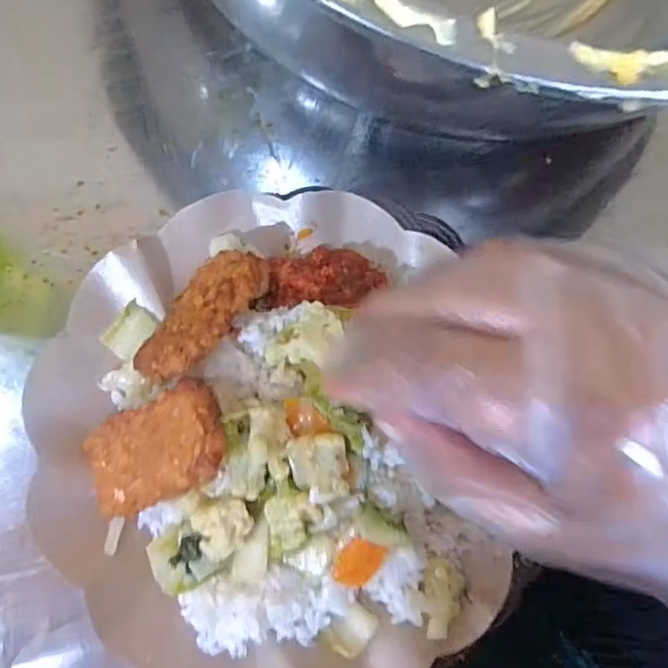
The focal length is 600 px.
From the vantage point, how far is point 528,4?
33.7 cm

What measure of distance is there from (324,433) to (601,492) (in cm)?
11.3

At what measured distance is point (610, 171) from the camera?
1.433ft

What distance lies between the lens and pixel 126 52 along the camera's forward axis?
0.408m

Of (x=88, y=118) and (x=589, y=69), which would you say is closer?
(x=589, y=69)

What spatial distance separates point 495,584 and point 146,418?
0.170 metres

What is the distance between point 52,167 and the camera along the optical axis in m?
0.535

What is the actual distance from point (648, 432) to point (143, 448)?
0.169m

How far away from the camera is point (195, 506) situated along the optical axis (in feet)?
0.757

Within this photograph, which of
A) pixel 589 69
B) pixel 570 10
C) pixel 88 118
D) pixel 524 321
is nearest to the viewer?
pixel 524 321

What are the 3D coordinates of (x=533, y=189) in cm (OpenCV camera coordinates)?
(12.8, -8.8, 43.4)

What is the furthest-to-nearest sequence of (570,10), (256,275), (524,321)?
(570,10) → (256,275) → (524,321)

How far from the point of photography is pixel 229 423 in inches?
8.82

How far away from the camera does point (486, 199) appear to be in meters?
0.424

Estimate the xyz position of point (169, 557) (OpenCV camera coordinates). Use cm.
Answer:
(-7.0, 9.5, 23.4)

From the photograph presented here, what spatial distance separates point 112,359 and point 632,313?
199 millimetres

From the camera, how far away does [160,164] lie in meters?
0.427

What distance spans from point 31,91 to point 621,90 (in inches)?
19.11

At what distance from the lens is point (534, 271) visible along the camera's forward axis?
0.157 m

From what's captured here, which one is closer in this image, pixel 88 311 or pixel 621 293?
pixel 621 293

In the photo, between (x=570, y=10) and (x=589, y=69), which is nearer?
(x=589, y=69)

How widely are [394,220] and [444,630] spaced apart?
183 mm

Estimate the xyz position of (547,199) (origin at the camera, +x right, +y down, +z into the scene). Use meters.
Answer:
(0.140, -0.083, 0.443)
